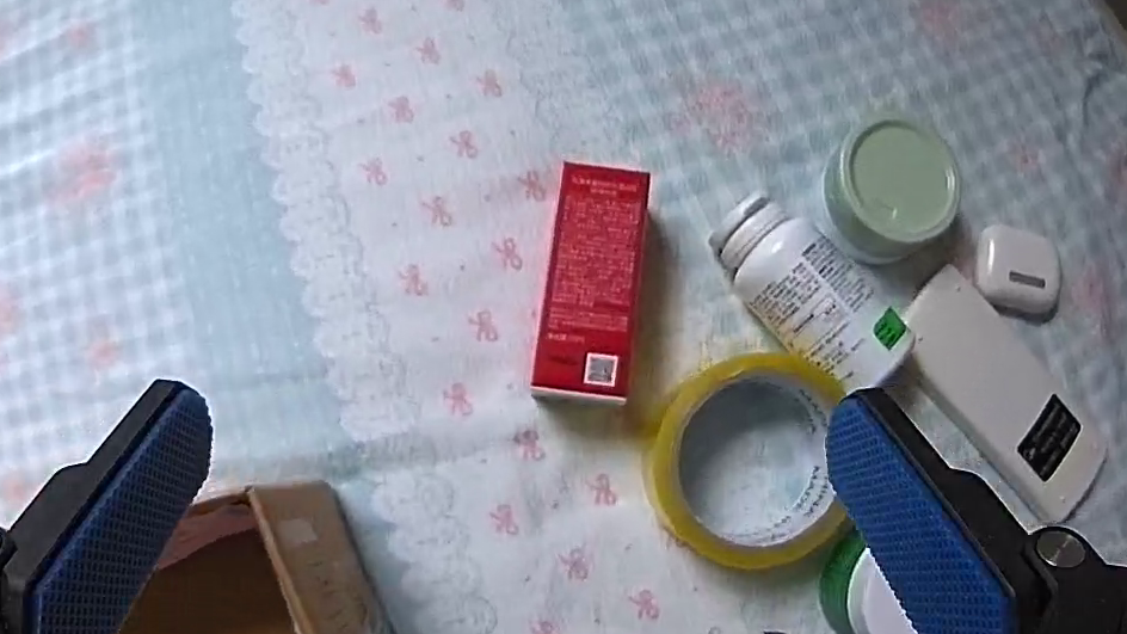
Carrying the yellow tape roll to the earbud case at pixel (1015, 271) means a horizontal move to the right in the frame.
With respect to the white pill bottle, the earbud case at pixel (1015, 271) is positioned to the right in the frame.
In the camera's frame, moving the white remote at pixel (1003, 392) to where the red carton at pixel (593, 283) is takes 23 cm left, 7 cm up and 0 cm forward.
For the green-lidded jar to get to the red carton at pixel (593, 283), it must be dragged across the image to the left.
